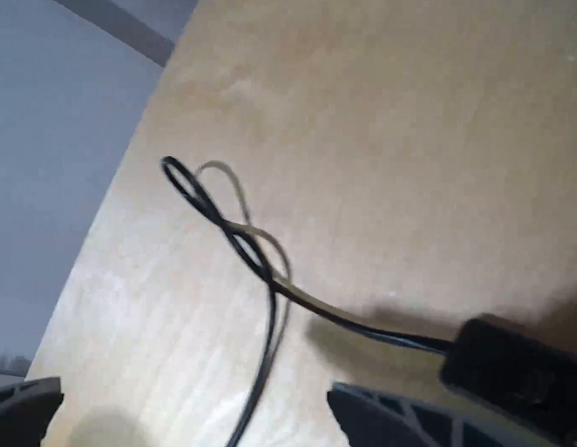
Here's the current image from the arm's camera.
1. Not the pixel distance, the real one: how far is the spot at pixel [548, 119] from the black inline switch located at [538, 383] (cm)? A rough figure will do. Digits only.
10
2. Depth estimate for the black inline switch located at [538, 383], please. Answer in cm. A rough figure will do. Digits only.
12
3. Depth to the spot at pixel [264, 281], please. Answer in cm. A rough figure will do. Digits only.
23
